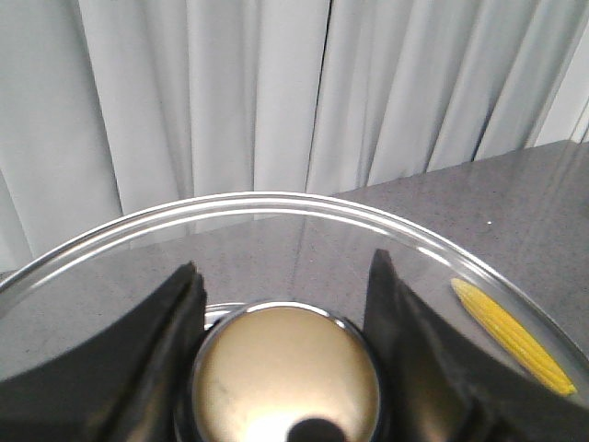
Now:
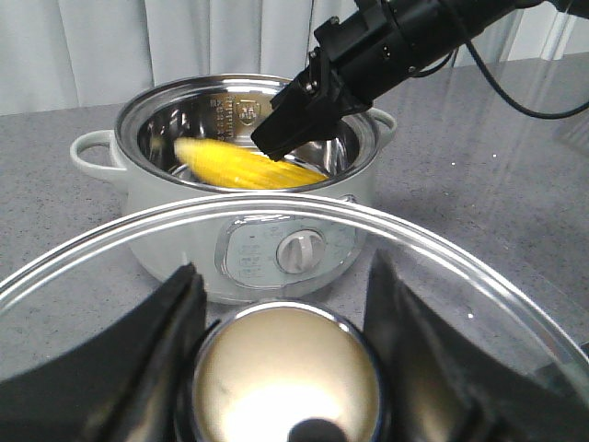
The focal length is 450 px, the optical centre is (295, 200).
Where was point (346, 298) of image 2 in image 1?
out of view
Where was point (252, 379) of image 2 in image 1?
moved
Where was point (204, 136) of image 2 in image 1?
hidden
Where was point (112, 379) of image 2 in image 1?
on the gripper
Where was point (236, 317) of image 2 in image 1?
moved
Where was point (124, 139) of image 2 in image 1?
out of view
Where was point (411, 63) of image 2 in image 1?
out of view
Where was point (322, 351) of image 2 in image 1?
moved
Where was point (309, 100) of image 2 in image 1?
out of view
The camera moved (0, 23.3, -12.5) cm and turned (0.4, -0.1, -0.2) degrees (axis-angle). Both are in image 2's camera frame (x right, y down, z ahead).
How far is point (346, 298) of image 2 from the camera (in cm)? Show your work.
Match in image 1: out of view, so can't triangulate
Depth by eye ≈ 42.6 cm
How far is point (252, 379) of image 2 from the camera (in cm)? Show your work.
Match in image 1: it moved, so can't triangulate
Depth by eye ≈ 9.1 cm
